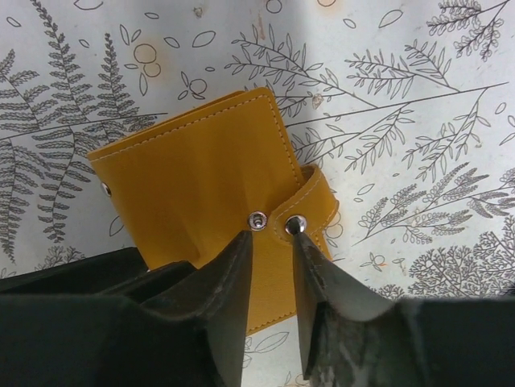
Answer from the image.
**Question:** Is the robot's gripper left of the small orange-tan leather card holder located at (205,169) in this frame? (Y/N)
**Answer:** N

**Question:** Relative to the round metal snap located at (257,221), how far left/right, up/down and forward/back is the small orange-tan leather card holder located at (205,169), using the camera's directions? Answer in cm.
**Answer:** 2.0 to the left, 2.1 up, 0.9 back

